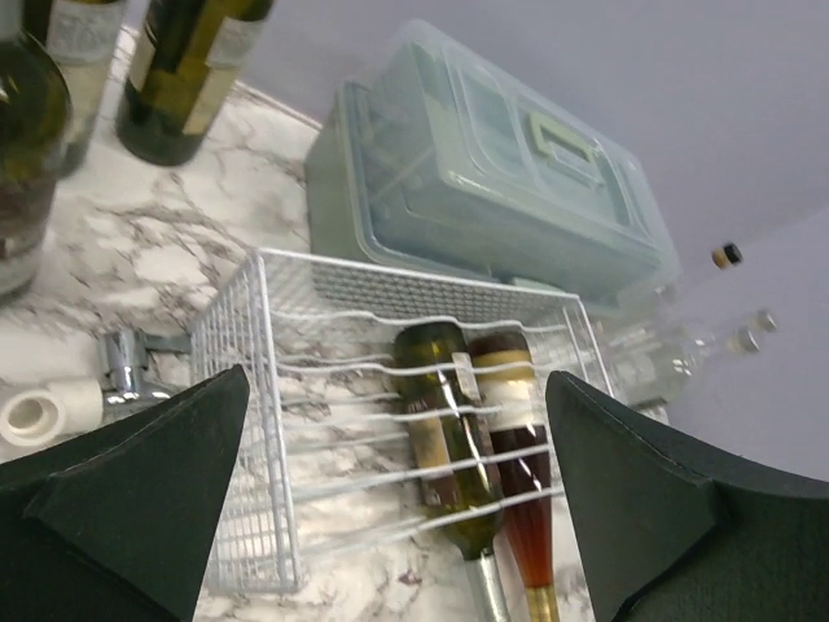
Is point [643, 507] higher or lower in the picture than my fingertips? lower
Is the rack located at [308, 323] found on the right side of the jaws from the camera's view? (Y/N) N
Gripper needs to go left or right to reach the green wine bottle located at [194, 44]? left
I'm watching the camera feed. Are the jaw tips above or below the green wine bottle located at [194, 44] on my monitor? below
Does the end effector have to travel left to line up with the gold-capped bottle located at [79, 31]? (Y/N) Y
